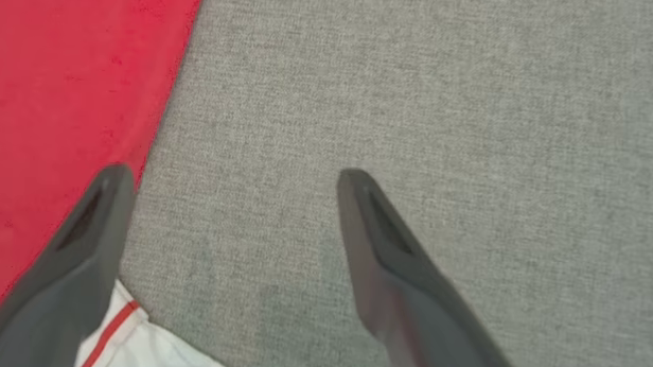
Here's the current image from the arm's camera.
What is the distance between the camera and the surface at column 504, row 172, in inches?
7.8 in

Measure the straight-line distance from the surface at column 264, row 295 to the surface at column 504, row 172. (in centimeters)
9.4 cm

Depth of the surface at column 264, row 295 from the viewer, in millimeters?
189 mm

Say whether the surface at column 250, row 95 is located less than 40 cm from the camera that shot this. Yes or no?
yes

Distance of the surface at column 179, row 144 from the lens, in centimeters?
19.5 cm

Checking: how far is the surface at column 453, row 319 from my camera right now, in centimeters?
7.9 cm

